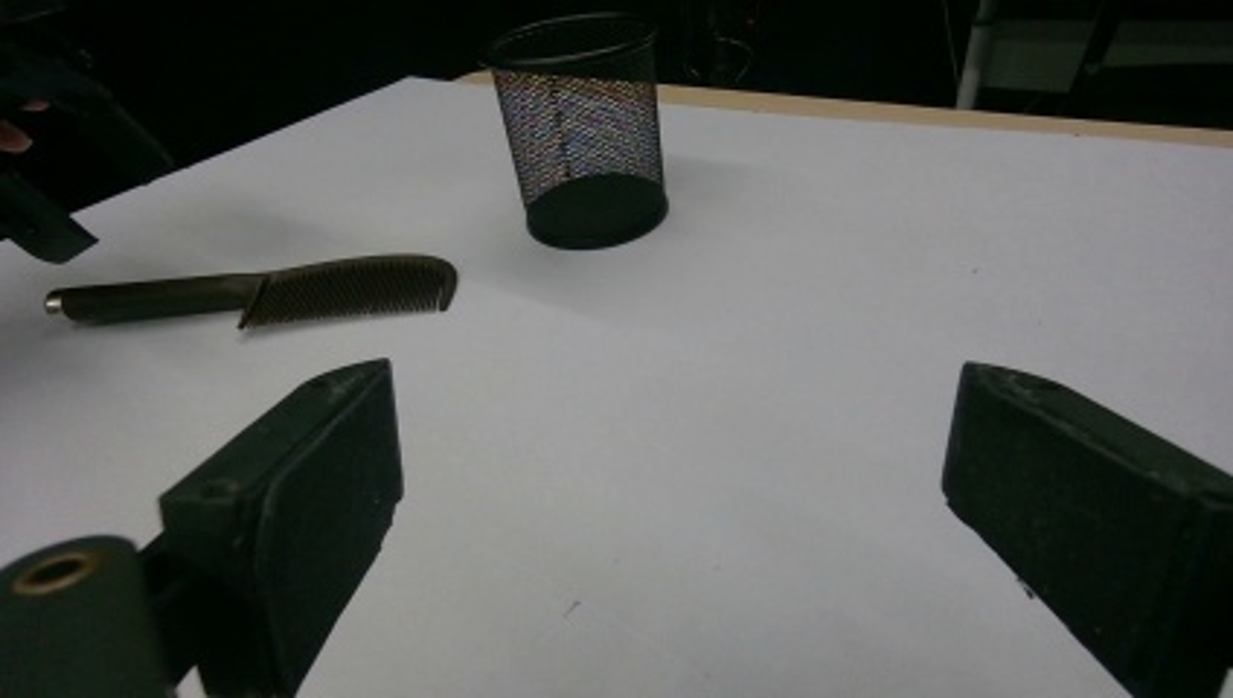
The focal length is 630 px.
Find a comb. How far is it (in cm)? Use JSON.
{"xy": [274, 295], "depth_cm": 33.0}
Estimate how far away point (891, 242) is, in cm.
30.9
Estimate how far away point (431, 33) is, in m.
1.583
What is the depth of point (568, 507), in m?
0.211
